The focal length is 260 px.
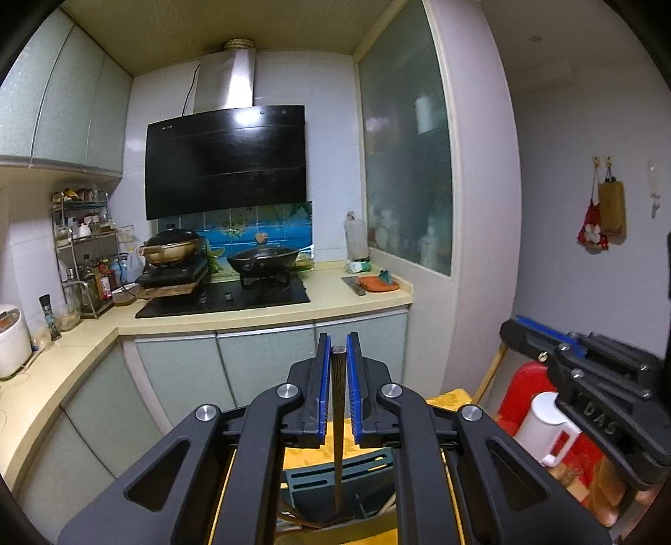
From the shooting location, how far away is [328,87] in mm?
1210

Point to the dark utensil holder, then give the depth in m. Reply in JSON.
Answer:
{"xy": [313, 494], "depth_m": 0.225}

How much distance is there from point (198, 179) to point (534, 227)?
2.264 m

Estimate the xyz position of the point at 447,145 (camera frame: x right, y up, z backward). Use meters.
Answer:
(0.342, 0.404, -0.659)

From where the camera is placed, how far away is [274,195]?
46.73 inches

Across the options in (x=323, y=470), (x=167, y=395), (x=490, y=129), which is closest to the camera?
(x=323, y=470)

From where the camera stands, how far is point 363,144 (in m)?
1.319

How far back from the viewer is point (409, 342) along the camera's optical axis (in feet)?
3.401

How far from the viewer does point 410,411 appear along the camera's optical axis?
0.225 feet

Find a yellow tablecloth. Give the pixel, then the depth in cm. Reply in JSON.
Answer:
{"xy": [451, 396], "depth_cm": 55.8}

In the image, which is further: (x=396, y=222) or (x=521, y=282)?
(x=521, y=282)

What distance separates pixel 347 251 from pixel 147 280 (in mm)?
1057

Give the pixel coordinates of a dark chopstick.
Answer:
[338, 419]

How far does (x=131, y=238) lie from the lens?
1.123m

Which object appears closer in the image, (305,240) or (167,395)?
(167,395)

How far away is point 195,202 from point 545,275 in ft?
7.710

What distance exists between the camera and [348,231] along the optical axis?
1.376m

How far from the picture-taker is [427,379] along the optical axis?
909mm

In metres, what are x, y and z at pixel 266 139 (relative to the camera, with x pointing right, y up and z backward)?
(-0.330, 0.674, -1.098)

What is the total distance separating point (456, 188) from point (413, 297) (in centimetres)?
47.1
